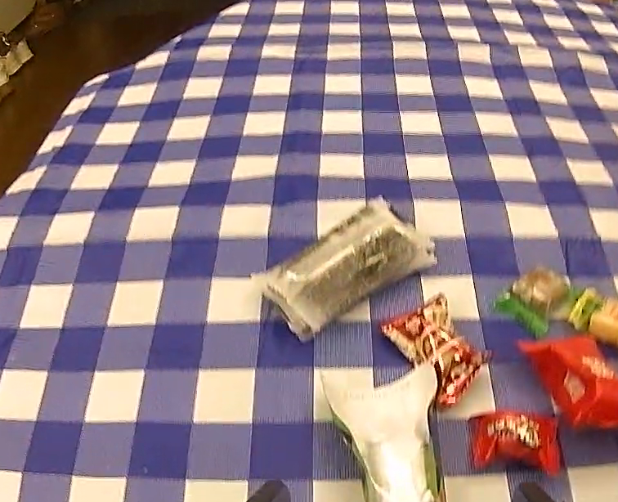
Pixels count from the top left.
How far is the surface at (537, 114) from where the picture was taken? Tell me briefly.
Approximately 17.1 inches.
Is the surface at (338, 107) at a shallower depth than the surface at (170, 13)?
yes
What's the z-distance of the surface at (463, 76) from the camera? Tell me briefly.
18.7 inches.
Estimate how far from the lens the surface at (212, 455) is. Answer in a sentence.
I'd say 10.0 inches.
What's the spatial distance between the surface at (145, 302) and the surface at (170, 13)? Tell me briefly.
Approximately 98.1 inches.
